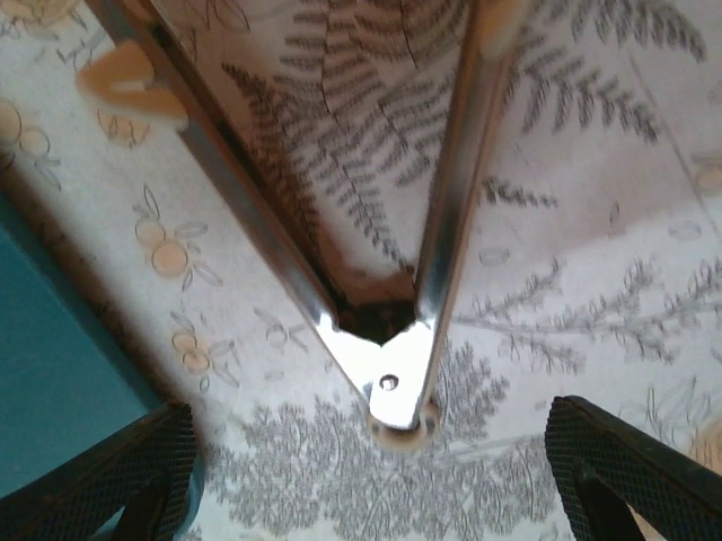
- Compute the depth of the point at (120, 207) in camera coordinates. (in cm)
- I'd estimate 13.3 cm.
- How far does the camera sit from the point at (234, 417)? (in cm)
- Roughly 15.6 cm from the viewpoint.
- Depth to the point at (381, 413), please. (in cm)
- About 12.8 cm from the camera.
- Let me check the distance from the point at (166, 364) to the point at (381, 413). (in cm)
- Straight line: 7.8 cm.
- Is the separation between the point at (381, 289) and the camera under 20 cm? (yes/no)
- yes
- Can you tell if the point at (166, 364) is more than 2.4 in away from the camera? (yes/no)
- yes
